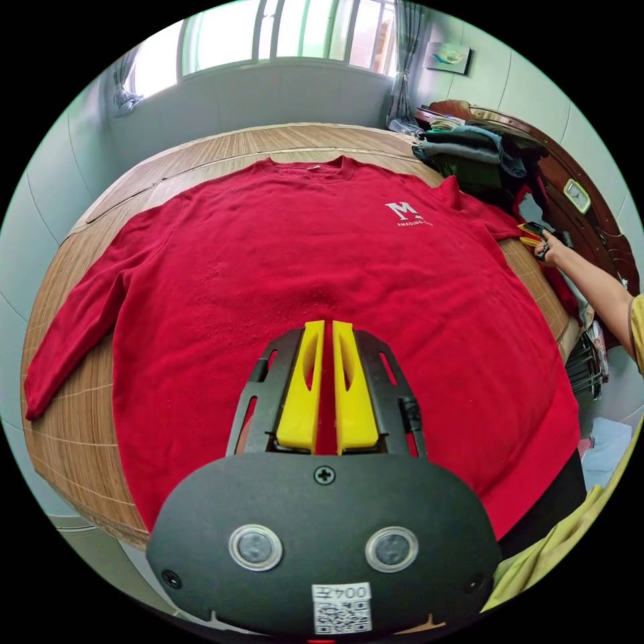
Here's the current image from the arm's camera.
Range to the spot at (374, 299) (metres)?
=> 0.184 metres
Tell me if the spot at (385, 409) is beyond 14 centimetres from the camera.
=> no
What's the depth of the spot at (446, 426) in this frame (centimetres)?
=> 13.4 centimetres
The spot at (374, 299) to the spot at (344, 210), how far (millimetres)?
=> 160 millimetres
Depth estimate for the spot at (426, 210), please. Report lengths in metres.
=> 0.293 metres
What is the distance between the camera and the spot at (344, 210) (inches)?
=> 9.8 inches
